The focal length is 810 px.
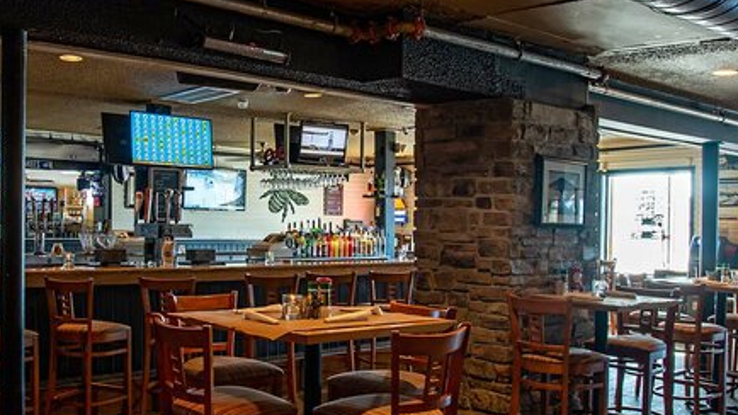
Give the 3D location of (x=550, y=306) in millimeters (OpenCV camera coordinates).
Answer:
(1040, 585, 4866)

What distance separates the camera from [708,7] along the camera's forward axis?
3507 mm

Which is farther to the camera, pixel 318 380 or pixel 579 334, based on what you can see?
pixel 579 334

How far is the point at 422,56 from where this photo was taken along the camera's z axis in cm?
514

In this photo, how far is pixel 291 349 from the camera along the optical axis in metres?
5.03

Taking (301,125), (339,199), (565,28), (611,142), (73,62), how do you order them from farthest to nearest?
(339,199), (611,142), (301,125), (73,62), (565,28)

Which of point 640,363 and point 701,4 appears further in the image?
point 640,363

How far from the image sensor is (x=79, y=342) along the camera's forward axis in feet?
17.7

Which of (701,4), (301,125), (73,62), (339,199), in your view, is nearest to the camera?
(701,4)

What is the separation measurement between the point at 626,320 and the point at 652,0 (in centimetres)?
535

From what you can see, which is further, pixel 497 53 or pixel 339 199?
pixel 339 199

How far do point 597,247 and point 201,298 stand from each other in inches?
128

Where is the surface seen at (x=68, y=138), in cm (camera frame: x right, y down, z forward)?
(-454, -105, 1188)

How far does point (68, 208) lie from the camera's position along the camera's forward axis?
11.6m

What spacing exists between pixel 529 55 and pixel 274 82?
1710 millimetres

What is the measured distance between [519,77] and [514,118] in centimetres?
30

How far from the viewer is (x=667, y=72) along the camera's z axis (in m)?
7.05

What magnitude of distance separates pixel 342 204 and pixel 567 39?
11926mm

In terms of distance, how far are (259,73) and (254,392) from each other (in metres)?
2.38

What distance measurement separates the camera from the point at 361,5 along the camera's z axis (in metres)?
4.83

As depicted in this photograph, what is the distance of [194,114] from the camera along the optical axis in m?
9.91

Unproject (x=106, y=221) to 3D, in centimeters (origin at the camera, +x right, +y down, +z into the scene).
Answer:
(-327, 18, 978)

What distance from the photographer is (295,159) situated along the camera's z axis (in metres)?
9.20
